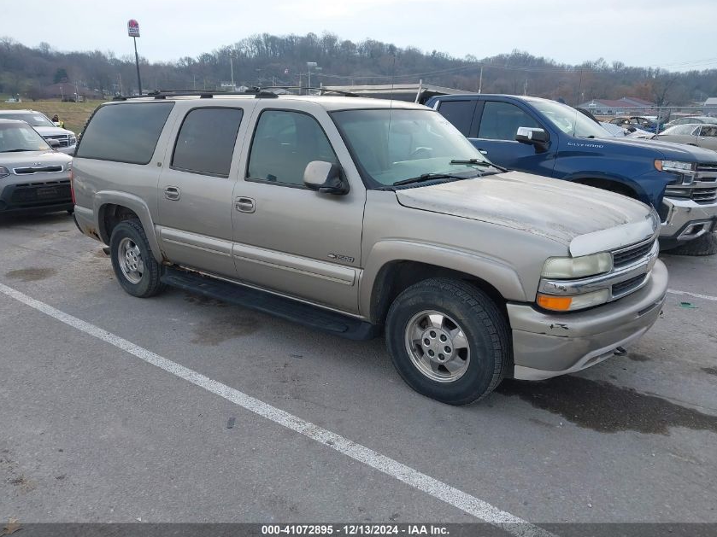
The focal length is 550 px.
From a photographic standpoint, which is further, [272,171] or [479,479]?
[272,171]

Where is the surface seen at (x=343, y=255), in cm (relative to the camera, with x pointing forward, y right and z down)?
(374, -11, -9)

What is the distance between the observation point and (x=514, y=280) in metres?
3.04

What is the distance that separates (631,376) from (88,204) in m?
5.35

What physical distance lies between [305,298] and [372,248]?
0.83 metres

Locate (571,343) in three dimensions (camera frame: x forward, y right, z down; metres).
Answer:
(3.02, 1.18, 0.42)

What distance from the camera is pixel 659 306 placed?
3556 mm

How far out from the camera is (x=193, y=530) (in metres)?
2.49

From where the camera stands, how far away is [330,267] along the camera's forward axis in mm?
3821

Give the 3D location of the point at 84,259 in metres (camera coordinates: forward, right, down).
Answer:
(7.07, -3.55, -0.11)

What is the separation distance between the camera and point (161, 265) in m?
5.30

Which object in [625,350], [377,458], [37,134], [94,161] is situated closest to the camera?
[377,458]

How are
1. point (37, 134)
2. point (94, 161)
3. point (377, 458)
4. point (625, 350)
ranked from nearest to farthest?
point (377, 458)
point (625, 350)
point (94, 161)
point (37, 134)

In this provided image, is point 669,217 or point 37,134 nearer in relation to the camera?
point 669,217

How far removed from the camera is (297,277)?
13.2ft

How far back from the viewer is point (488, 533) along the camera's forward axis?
248 cm

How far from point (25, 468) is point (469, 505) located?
234 centimetres

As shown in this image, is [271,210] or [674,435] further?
[271,210]

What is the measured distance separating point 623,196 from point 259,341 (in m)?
3.06

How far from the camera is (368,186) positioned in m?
3.64

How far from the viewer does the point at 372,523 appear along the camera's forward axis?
253 centimetres

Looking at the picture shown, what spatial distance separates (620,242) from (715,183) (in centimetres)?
415

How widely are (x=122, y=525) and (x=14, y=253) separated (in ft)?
20.1
